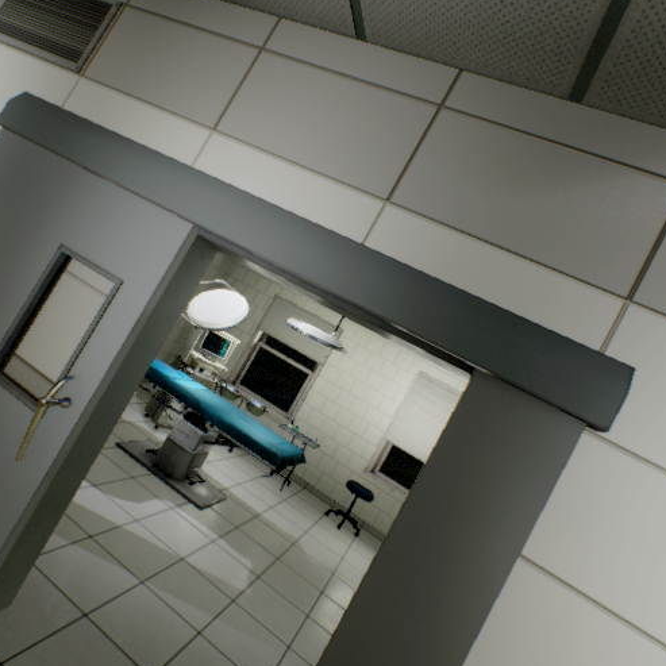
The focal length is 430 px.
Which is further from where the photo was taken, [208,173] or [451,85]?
[208,173]

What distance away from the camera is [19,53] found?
259cm

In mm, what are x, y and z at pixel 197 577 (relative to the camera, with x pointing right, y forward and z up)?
(-1011, 3205, -1817)

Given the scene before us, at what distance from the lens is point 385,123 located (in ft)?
6.49

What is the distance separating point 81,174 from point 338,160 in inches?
53.4

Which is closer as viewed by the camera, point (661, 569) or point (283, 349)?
point (661, 569)

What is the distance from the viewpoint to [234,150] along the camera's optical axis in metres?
2.12

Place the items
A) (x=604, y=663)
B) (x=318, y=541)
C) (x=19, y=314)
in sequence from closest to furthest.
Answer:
1. (x=604, y=663)
2. (x=19, y=314)
3. (x=318, y=541)

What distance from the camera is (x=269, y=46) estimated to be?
220 cm

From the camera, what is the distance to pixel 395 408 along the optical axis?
6.63 metres

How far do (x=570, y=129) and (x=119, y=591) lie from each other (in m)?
3.46

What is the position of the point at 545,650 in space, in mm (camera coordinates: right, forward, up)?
(707, 1492, -1063)

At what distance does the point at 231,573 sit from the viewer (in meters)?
3.50

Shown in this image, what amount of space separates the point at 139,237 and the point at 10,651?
2.00 meters

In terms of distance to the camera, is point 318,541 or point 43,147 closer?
point 43,147

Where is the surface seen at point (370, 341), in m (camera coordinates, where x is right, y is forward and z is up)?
(0.59, 6.90, -0.13)

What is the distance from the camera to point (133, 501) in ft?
12.1

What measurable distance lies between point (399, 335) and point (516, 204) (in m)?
0.72

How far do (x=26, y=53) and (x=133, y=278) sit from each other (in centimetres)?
184

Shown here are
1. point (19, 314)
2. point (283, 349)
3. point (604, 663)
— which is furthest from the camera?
point (283, 349)

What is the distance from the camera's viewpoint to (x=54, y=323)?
2156 millimetres

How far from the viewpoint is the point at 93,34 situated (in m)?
2.47

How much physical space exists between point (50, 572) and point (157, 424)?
121 inches
